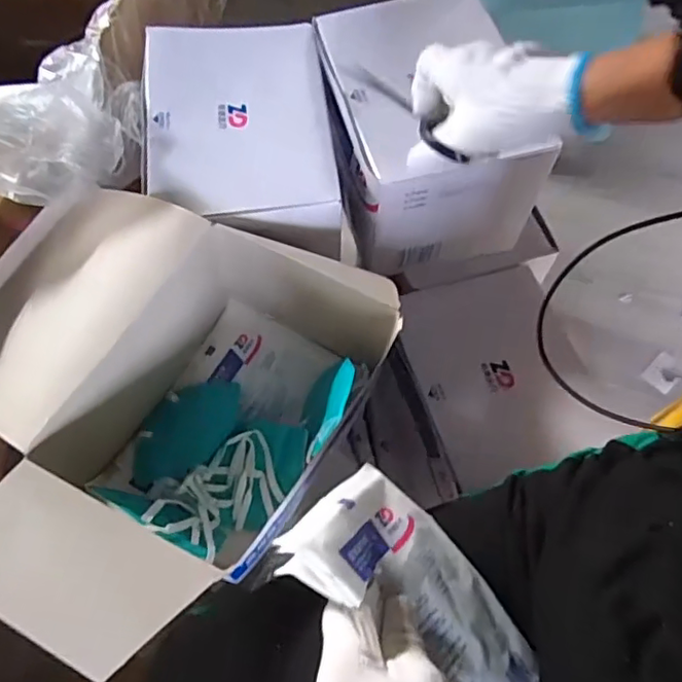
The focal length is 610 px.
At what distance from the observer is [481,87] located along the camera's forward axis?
0.49 metres

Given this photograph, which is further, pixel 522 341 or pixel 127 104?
pixel 522 341

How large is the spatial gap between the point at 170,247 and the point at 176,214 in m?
0.04

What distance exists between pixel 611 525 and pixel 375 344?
27.6cm

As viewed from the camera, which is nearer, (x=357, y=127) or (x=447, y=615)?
(x=447, y=615)

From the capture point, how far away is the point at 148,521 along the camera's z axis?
0.50 m

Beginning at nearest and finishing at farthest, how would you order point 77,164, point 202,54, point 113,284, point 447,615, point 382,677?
point 382,677, point 447,615, point 113,284, point 77,164, point 202,54

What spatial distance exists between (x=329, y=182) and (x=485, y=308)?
0.881 ft

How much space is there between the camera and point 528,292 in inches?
31.03

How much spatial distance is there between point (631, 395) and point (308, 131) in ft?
2.55

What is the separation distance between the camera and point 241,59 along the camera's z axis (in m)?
0.69

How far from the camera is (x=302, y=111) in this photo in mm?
679

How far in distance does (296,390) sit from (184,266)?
0.604 feet

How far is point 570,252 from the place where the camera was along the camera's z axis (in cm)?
133.3

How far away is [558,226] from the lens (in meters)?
1.31

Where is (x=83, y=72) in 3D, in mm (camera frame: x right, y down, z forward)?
(-265, -276, 613)

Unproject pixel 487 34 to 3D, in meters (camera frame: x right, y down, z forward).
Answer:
(0.171, -0.365, 0.754)

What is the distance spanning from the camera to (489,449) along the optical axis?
2.267 ft

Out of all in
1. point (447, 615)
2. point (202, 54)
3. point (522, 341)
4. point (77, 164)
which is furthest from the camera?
point (522, 341)

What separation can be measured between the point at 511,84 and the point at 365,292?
0.654 ft

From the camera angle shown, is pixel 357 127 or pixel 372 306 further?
pixel 357 127

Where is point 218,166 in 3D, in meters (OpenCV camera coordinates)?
(-0.127, -0.180, 0.623)

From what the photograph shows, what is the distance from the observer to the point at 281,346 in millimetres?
689
